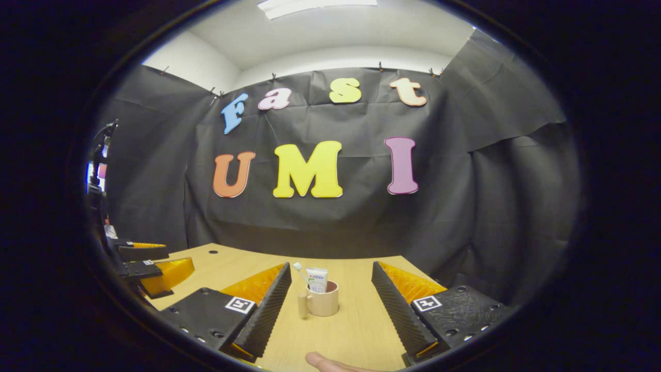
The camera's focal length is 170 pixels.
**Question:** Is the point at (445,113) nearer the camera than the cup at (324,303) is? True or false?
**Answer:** False

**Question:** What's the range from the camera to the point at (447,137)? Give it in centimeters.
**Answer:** Approx. 72.0 cm

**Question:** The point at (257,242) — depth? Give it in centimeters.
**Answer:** Approx. 80.6 cm

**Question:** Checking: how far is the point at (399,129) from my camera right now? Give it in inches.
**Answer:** Approx. 30.4 in

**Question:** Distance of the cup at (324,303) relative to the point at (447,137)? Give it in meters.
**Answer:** Approx. 0.990 m

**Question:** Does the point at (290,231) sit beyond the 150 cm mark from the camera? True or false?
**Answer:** False

